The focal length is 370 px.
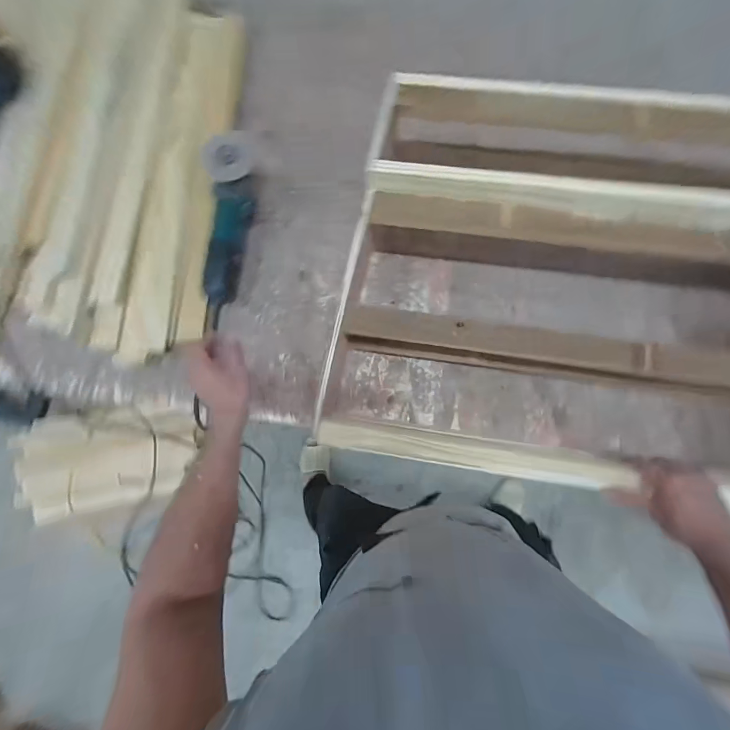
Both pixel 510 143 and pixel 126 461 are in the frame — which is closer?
pixel 510 143

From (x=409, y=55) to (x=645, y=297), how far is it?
0.741 m

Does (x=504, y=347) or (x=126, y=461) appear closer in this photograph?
(x=504, y=347)

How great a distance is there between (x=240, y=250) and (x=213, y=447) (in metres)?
0.397

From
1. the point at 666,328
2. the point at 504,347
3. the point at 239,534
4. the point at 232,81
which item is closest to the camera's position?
the point at 504,347

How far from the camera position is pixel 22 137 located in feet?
2.081

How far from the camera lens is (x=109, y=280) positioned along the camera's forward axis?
0.641 meters

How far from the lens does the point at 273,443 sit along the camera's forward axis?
1.392 meters

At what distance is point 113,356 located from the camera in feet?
2.137

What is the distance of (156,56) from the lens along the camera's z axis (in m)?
0.696

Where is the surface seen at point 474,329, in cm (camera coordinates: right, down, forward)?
(15.3, -4.9, 52.0)

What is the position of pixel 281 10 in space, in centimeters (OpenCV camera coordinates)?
(-17.8, -75.8, 79.3)

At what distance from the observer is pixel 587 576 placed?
123.7 centimetres

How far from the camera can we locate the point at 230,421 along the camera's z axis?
462mm

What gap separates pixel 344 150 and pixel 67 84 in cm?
55.2

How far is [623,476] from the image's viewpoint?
51.6 centimetres

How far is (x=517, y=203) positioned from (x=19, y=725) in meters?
2.354

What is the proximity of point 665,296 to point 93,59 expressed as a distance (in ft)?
3.611

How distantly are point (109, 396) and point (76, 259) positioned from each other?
0.246 metres

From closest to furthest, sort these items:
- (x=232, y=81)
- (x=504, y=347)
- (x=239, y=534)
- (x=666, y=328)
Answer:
(x=504, y=347) → (x=666, y=328) → (x=232, y=81) → (x=239, y=534)

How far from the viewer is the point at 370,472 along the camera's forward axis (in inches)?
54.22

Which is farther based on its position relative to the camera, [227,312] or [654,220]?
[227,312]

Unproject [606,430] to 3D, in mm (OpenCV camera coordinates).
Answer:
(408, 110, 626)
